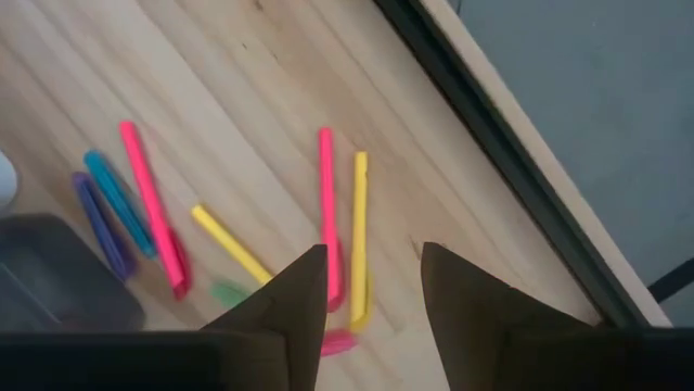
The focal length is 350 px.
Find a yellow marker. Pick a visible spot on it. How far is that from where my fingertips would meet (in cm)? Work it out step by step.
Where the fingertips would meet: pixel (378, 257), depth: about 10.9 cm
Yellow marker: pixel (362, 293), depth: about 26.6 cm
Ahead = object depth - fingertip depth = 26.6 - 10.9 = 15.7 cm
Right of the fingertips: about 0.4 cm
Down from the fingertips: about 5.4 cm
Straight-line distance = sqrt(ahead^2 + right^2 + down^2) = sqrt(15.7^2 + 0.4^2 + 5.4^2) = 16.6 cm
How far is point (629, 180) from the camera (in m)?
1.008
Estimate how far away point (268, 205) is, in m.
0.267
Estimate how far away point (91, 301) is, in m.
0.233
